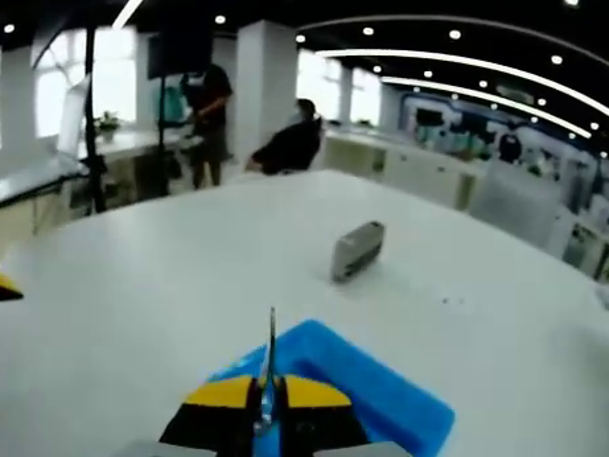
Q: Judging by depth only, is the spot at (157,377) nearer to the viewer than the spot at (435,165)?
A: Yes.
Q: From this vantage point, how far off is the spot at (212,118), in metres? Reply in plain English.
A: Looking through the camera, the spot at (212,118) is about 2.2 meters away.
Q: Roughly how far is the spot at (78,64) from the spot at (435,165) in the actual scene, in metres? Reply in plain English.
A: The vector from the spot at (78,64) to the spot at (435,165) has a length of 4.4 meters.
